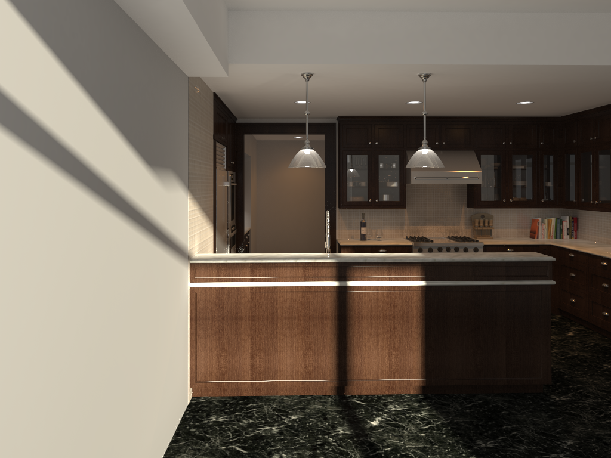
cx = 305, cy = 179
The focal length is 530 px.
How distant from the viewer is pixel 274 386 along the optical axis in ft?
13.4

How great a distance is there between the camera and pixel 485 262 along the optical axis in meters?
4.13

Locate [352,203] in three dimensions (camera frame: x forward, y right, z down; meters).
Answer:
(7.12, 0.64, 0.32)

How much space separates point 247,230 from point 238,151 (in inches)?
74.3

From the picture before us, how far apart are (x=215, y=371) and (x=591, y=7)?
13.1 ft

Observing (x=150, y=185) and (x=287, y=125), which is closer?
(x=150, y=185)

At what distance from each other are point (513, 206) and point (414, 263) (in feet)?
12.0

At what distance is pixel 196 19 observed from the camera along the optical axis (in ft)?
8.79

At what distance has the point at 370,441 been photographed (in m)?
3.42

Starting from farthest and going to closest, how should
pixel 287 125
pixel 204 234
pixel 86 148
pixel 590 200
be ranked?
pixel 287 125 > pixel 590 200 > pixel 204 234 > pixel 86 148

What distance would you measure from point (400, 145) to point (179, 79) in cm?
408

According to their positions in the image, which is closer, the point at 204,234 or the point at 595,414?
the point at 595,414

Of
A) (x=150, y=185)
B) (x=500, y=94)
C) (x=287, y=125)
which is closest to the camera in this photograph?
(x=150, y=185)

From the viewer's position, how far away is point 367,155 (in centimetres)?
714

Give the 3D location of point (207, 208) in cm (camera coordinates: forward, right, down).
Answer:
(489, -91, 27)

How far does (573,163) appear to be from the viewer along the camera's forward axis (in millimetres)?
6911

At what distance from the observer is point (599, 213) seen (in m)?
6.81

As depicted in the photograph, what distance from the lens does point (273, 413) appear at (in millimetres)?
3830

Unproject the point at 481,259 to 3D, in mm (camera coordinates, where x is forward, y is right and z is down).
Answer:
(4114, 1377, 624)

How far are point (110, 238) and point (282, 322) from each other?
6.87 ft

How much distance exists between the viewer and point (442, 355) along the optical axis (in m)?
4.12

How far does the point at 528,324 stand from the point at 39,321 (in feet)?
12.0

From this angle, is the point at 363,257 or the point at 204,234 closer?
the point at 363,257
